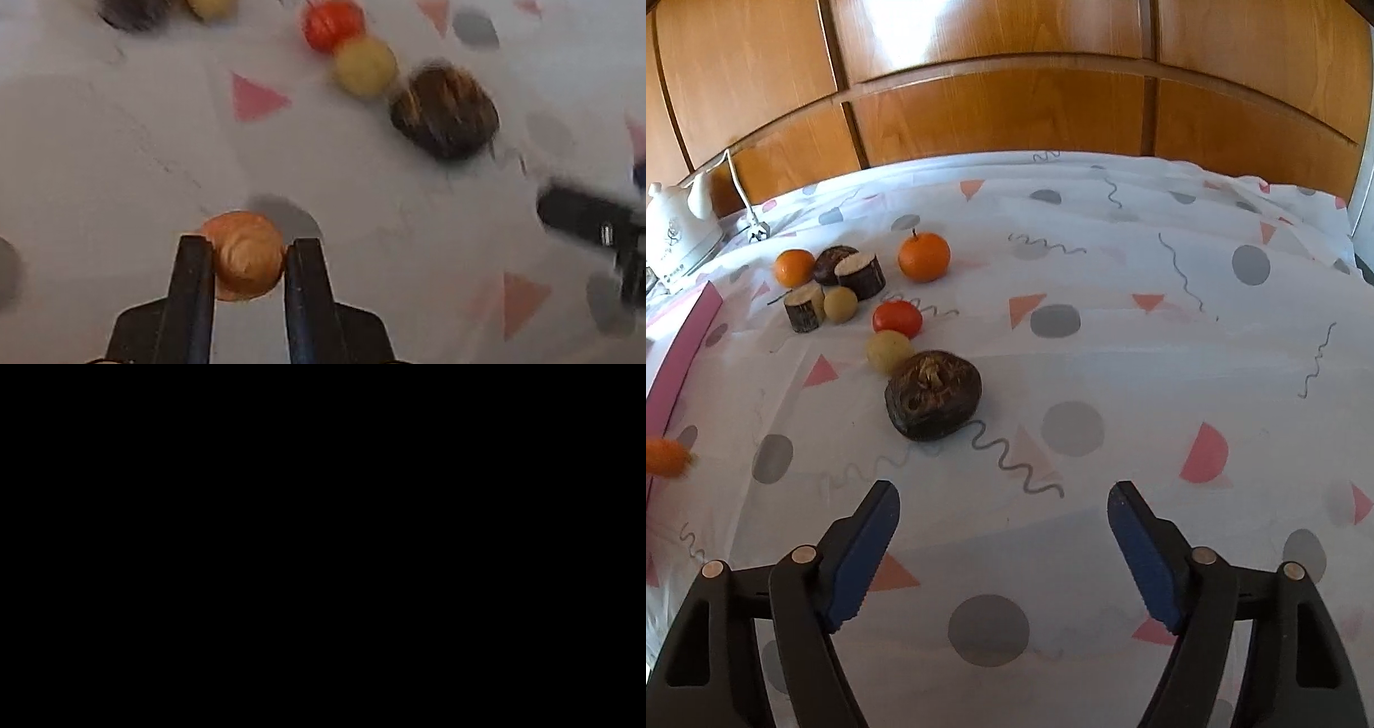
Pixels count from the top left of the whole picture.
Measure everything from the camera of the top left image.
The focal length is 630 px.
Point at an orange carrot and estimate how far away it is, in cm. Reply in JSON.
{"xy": [246, 266], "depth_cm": 11.4}
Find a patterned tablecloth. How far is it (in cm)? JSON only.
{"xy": [67, 156], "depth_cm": 21.2}
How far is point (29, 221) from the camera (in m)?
0.191
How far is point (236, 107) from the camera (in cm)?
25.0
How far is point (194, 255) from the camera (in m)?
0.110
